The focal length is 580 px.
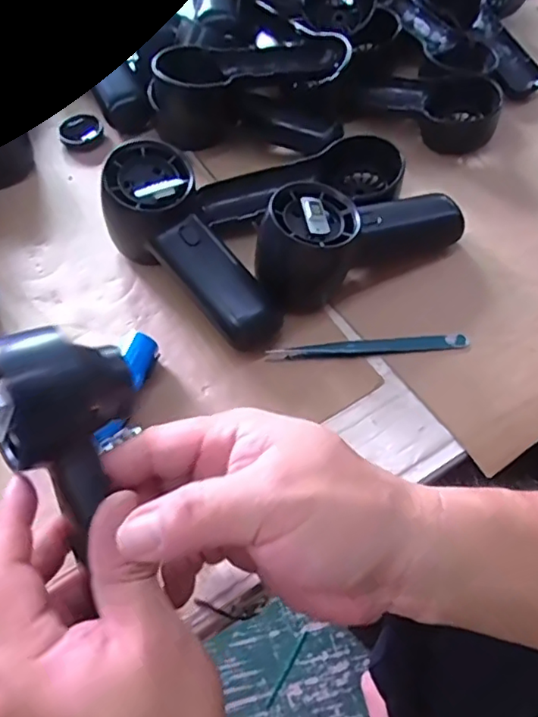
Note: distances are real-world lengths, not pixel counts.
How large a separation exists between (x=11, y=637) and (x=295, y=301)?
0.247m

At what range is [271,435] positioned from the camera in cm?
23.7

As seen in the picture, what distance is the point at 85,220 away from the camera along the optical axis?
0.425 metres

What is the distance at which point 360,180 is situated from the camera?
441 millimetres

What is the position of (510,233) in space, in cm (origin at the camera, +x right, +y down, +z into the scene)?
(17.6, -9.2, 42.1)

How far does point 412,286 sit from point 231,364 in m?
0.139

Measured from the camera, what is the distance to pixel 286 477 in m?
0.216

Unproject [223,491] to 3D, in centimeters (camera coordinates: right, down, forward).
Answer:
(-1.7, 4.9, 21.2)

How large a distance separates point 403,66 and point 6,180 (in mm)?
356

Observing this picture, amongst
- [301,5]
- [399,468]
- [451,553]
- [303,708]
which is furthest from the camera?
[303,708]

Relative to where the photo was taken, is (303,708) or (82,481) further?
(303,708)

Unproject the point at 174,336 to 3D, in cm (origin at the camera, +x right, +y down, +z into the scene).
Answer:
(-6.2, -1.4, 37.6)

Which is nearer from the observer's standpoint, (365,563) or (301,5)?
(365,563)

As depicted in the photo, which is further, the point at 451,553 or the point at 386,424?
the point at 386,424

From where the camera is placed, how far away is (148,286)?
396 mm

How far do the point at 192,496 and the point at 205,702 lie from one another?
0.079m

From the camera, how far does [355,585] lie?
8.85 inches

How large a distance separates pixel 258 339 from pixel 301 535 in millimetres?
174

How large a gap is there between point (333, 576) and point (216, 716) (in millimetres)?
70

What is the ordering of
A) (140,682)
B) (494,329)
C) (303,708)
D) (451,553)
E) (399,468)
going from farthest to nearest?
(303,708)
(494,329)
(399,468)
(451,553)
(140,682)

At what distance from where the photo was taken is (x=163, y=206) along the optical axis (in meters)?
0.360

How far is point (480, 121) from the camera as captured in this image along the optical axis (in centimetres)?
45.1

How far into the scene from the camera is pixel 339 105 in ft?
1.558
